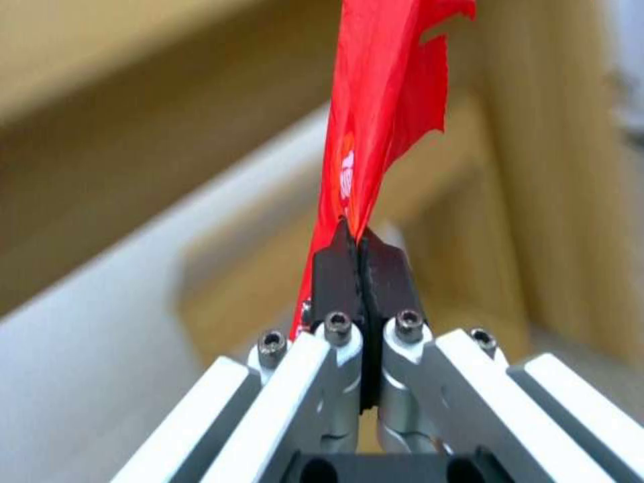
depth difference (the spot at 245,343 farther than the spot at 351,246) (cm): 34.0
depth to the spot at 232,310 (cm): 46.5
nearest to cam (the spot at 284,305|the spot at 392,364): spot at 392,364
est. distance the spot at 232,310 to the spot at 284,305 (cm): 7.5
depth reading for the spot at 455,56 (cm): 67.9
the spot at 226,289 distance from viewpoint (cm): 46.1
